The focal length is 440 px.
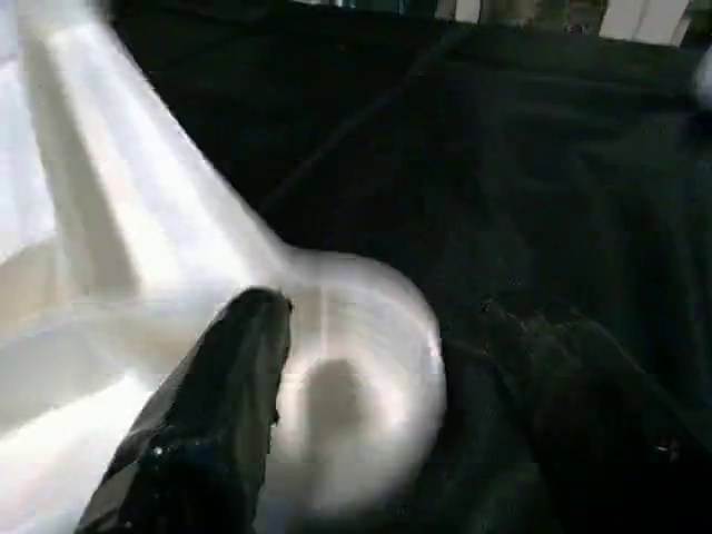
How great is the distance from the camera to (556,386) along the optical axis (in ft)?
0.247

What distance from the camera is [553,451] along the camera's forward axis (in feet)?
0.251

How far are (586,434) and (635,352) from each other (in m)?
0.090

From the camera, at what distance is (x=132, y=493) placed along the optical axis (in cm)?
4.6

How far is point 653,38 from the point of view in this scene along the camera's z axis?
0.727 m

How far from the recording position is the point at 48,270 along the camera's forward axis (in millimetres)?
159

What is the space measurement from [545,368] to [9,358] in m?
0.147

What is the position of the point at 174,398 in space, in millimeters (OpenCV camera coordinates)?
(-24, 17, 58)

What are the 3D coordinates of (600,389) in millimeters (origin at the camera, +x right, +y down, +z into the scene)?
(37, 19, 68)

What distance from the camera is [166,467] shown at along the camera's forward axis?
0.159 ft

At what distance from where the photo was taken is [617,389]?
0.066 m

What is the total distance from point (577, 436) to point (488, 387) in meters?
0.063

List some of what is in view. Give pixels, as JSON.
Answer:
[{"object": "corner socket", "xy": [357, 366]}]

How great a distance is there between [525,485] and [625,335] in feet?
0.218

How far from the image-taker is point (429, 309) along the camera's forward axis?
0.155 meters
